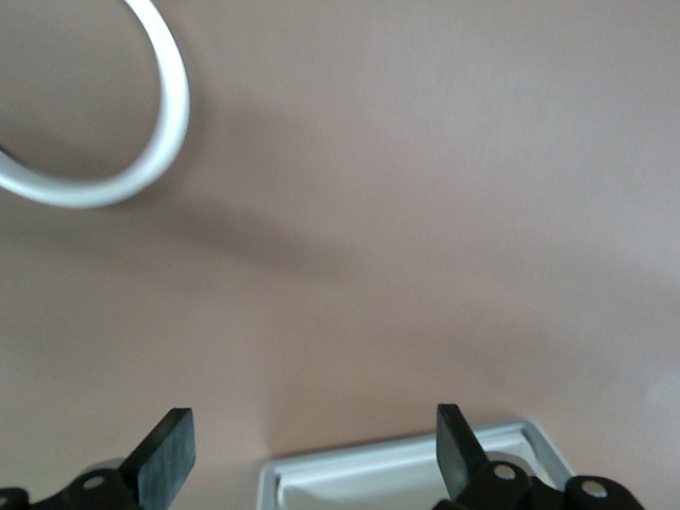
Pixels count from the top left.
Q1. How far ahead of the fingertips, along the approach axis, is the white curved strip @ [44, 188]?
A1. The white curved strip @ [44, 188] is 0.134 meters ahead.

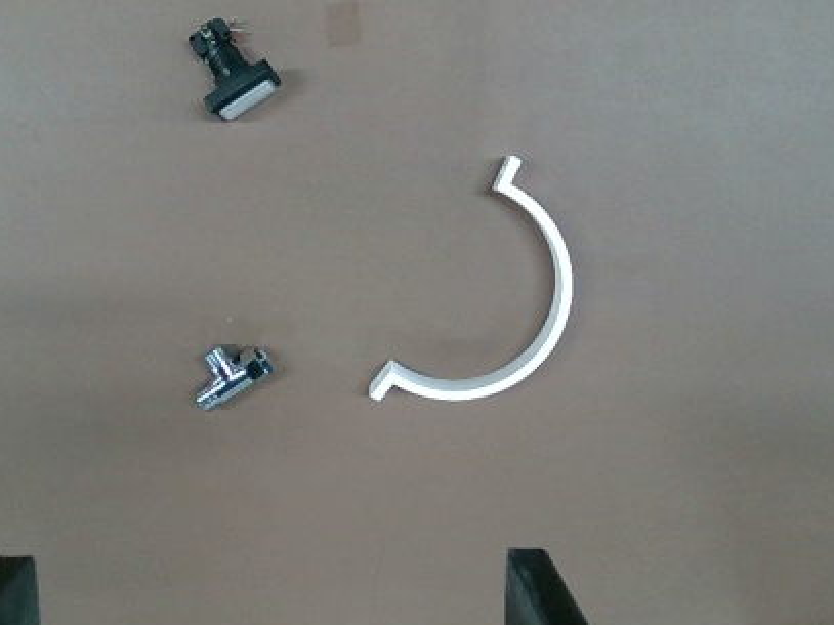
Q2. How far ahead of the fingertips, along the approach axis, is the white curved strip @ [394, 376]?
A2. The white curved strip @ [394, 376] is 0.397 meters ahead.

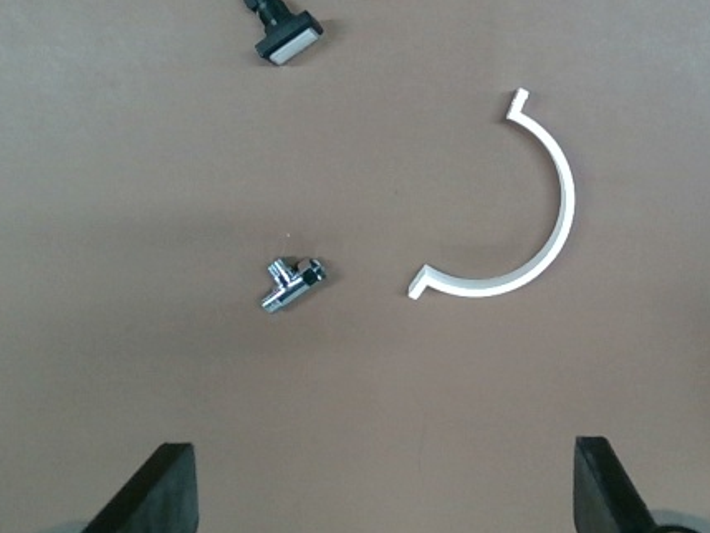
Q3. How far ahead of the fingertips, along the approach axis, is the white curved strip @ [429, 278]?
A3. The white curved strip @ [429, 278] is 0.374 meters ahead.

